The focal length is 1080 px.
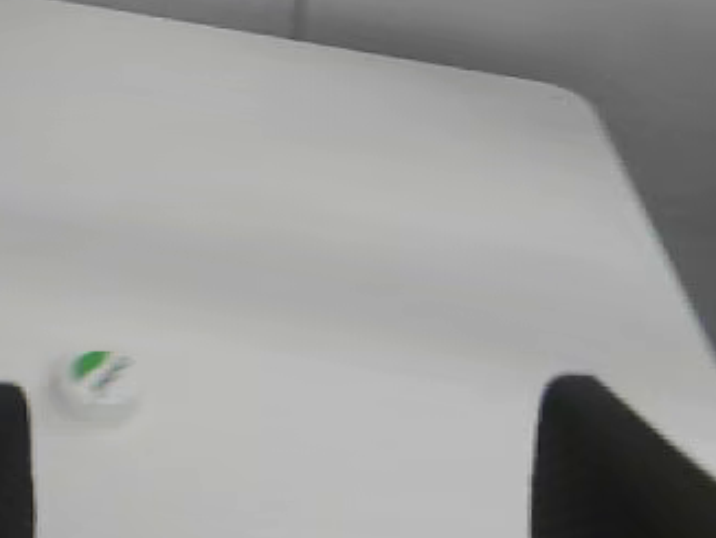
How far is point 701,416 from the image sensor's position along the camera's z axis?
49.1 cm

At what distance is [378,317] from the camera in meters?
0.493

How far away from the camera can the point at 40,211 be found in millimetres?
498

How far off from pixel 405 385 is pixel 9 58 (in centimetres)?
31.5

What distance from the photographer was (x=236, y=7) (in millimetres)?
727

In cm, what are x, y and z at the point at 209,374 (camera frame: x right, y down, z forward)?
(-6.0, 4.2, 43.9)

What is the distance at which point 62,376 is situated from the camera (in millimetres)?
417

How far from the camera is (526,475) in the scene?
43.6 centimetres

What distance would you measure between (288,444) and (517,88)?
1.229 feet

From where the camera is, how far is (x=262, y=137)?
599 mm

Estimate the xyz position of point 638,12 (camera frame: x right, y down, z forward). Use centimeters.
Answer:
(19.1, -17.6, 74.5)

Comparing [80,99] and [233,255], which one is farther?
[80,99]

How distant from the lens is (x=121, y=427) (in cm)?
40.5

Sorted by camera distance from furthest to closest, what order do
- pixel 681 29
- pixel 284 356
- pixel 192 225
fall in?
pixel 681 29 > pixel 192 225 > pixel 284 356

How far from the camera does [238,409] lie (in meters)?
0.427

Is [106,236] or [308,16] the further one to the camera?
[308,16]

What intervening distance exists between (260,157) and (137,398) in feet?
0.656

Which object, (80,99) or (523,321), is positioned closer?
(523,321)

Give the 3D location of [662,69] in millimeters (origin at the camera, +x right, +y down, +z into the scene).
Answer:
(213, -141, 772)

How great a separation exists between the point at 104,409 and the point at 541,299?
8.79 inches

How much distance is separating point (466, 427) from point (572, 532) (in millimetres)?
347

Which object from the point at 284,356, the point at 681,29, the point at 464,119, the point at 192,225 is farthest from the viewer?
the point at 681,29

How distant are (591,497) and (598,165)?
57.2cm
